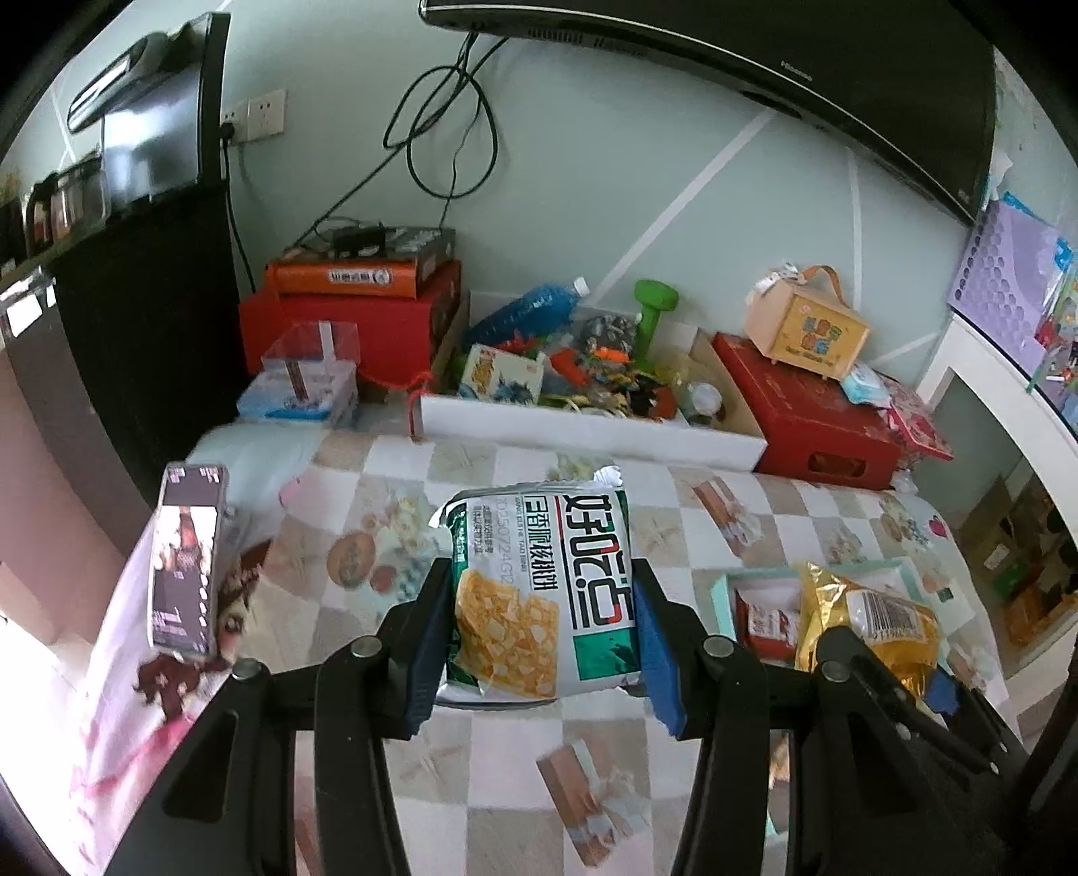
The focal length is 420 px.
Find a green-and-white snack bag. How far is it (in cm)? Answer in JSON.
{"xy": [540, 593], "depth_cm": 9.8}
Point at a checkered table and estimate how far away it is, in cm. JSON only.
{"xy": [472, 775], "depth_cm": 21.2}
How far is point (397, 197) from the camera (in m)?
0.524
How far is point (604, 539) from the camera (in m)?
0.109
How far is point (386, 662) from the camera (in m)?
0.070
